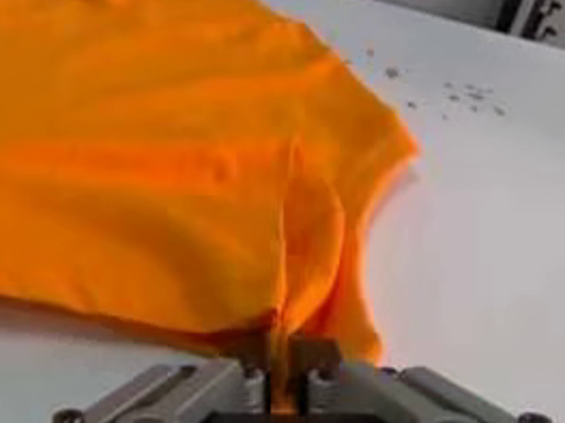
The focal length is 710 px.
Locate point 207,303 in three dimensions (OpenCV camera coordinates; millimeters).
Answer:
(-27, 32, 247)

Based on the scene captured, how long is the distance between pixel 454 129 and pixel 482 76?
89mm

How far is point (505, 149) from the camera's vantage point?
36.9 cm

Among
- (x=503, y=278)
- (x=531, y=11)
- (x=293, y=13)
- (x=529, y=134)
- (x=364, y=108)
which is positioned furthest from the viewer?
(x=531, y=11)

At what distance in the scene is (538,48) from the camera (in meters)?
0.510

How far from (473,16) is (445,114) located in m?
1.610

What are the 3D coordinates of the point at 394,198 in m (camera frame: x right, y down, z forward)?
(0.048, -0.006, 0.307)

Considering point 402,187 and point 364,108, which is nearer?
point 402,187

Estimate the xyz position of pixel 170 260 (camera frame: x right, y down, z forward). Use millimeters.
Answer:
(-41, 18, 253)

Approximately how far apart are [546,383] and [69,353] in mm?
158

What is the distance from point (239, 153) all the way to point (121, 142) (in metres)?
0.048

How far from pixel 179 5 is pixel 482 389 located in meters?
0.280

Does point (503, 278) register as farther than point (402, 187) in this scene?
No

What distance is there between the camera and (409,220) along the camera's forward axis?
0.296 m

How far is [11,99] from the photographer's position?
290 mm

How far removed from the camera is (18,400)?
0.717 feet

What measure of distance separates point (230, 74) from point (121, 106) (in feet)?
0.215

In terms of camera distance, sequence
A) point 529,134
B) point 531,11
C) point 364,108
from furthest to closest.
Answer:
point 531,11, point 529,134, point 364,108

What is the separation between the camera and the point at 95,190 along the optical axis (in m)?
0.260

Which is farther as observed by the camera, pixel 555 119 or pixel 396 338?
pixel 555 119

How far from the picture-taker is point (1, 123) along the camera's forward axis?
0.899 feet

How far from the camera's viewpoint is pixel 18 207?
0.829ft

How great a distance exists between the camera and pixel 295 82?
35.6 centimetres
